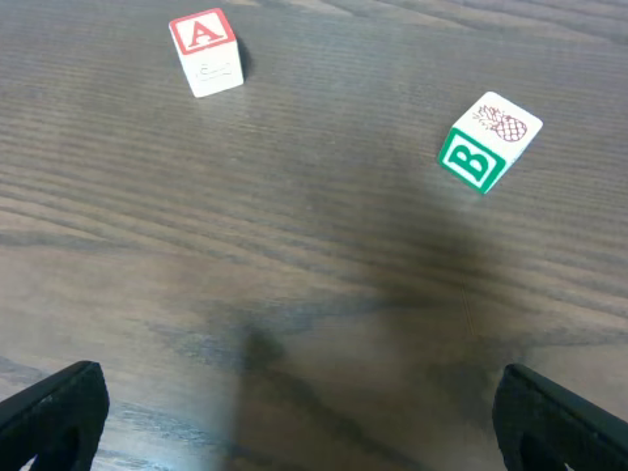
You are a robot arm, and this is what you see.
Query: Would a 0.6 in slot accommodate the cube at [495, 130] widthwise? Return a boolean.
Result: false
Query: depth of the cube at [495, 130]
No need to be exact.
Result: It's 19 cm away.
